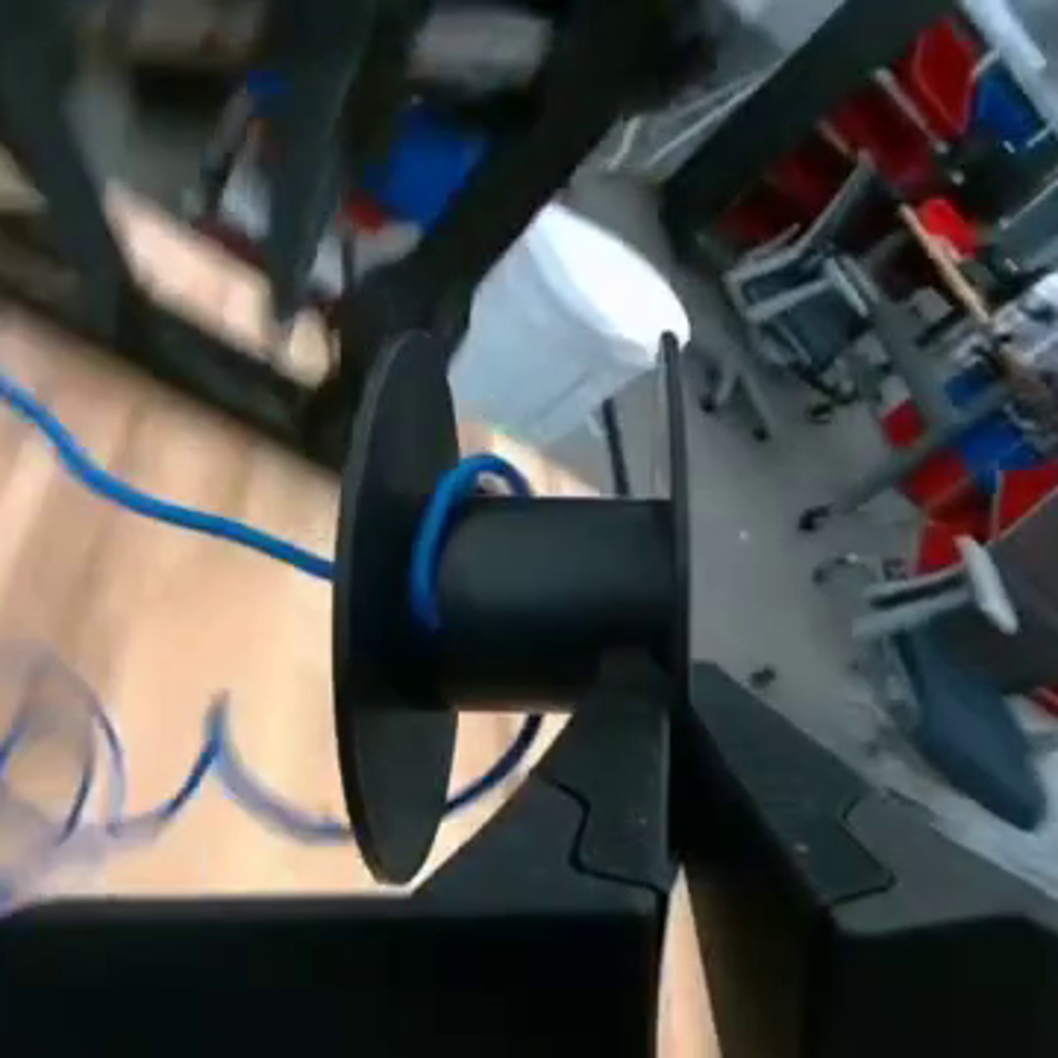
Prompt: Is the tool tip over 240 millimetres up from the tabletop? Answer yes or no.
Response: Yes

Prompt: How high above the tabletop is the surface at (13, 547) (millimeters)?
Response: 0

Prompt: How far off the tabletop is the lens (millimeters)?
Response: 455

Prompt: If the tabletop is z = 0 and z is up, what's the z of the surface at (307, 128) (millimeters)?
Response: 371

